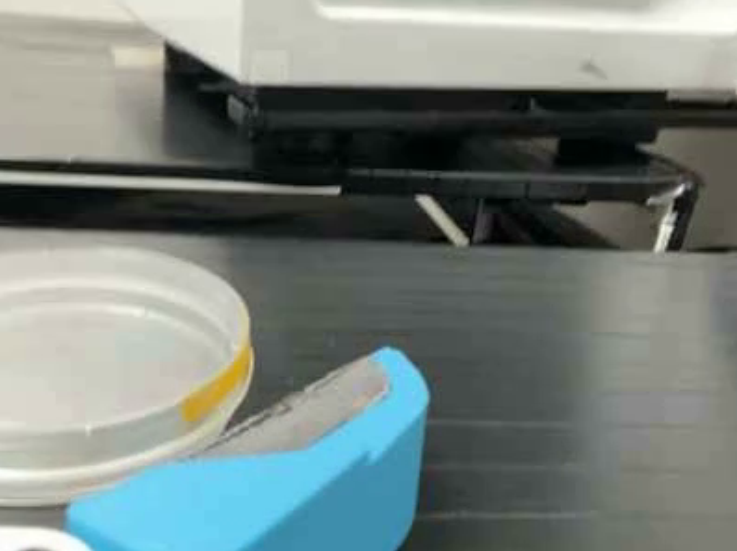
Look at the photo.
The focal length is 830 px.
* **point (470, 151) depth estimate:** 378mm.
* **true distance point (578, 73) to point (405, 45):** 81mm.
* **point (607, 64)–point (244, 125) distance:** 160mm.
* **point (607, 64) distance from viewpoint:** 369mm.
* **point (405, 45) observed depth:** 335mm.
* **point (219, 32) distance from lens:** 333mm.
